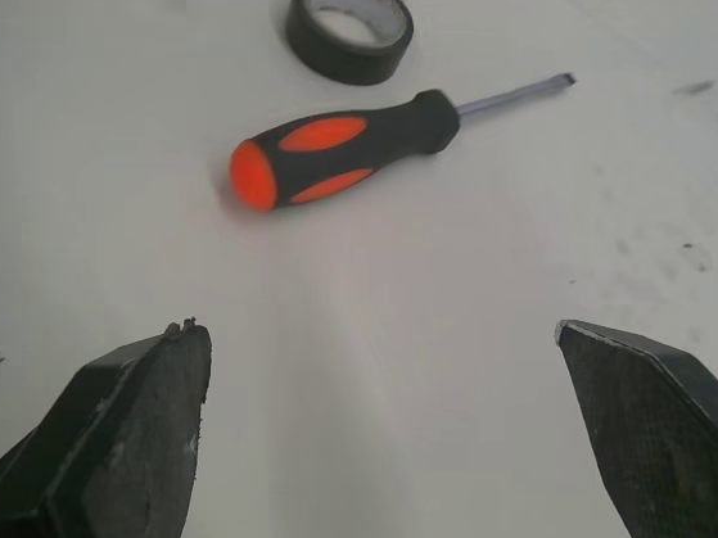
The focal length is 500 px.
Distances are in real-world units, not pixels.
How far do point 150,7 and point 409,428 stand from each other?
17.7 centimetres

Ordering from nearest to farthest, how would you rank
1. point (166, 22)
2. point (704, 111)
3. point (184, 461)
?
point (184, 461) < point (166, 22) < point (704, 111)

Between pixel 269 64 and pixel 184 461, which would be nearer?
pixel 184 461

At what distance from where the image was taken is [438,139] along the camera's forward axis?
0.191m

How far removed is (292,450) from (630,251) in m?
0.168

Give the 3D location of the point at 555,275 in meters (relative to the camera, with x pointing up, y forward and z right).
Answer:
(-0.003, 0.196, 0.076)

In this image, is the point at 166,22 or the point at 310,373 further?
the point at 166,22

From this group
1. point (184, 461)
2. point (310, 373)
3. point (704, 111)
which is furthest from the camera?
point (704, 111)

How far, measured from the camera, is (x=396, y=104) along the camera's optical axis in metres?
0.207

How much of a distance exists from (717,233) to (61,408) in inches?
10.96

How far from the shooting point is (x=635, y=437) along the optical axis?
0.075 metres

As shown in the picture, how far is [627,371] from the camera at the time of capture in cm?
7.7

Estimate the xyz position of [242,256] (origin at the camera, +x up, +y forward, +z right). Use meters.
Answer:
(0.004, 0.156, -0.037)

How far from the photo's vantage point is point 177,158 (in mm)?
163

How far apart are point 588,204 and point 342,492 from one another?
16.3cm

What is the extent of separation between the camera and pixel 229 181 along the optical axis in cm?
16.6

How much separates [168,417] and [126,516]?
17 millimetres

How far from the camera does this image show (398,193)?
0.189 metres

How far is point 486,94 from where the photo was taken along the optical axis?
0.228m

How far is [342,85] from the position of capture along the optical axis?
0.203 meters

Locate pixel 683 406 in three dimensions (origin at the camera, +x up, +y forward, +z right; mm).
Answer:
(-18, 65, 42)

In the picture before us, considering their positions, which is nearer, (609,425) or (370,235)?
(609,425)
